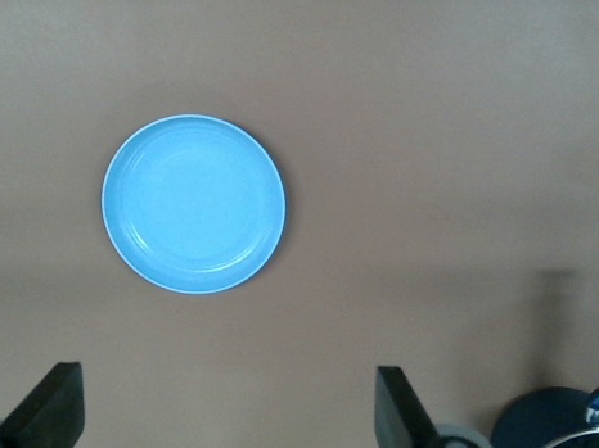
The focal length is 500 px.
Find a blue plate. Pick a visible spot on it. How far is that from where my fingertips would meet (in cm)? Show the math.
Where the fingertips would meet: pixel (234, 378), depth ~ 16.4 cm
Blue plate: pixel (193, 202), depth ~ 55.5 cm
Ahead = object depth - fingertip depth = 55.5 - 16.4 = 39.1 cm
Right of the fingertips ~ -7.1 cm
Down from the fingertips ~ -5.4 cm
Total distance = sqrt(ahead**2 + right**2 + down**2) = sqrt(39.1**2 + (-7.1)**2 + (-5.4)**2) = 40.1 cm
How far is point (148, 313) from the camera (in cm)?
59.1
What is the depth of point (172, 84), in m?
0.534
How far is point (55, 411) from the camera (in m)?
0.130
